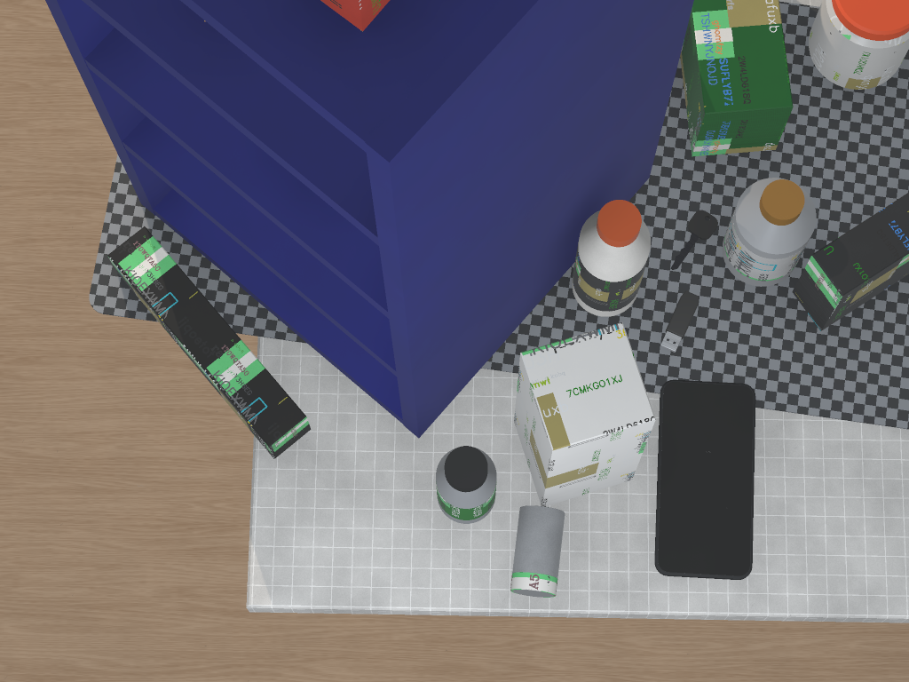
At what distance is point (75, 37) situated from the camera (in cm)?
125.9

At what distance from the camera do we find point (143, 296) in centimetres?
152.3

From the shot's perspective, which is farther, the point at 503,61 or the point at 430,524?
the point at 430,524

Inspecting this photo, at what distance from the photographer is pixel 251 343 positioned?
251.3 centimetres

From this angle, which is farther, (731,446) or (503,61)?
(731,446)

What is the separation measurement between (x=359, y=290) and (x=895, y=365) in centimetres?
48.7

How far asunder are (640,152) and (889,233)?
0.609 ft

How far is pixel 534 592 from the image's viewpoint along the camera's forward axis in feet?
4.890

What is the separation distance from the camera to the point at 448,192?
109.6 cm

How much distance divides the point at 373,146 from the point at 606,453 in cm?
48.6

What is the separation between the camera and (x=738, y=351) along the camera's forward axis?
1.555 meters

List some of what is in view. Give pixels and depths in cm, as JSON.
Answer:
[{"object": "phone", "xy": [705, 479], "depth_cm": 152.2}, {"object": "bottle", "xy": [611, 259], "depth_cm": 144.6}]

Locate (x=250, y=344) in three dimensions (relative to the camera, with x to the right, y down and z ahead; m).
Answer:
(-0.246, 0.004, 2.513)

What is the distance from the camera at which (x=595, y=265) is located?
1458 mm

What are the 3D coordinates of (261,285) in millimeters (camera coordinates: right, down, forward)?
(-144, -41, 1555)

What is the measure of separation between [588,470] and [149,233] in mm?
372

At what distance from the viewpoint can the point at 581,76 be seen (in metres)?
1.168

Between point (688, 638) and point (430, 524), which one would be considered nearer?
point (430, 524)
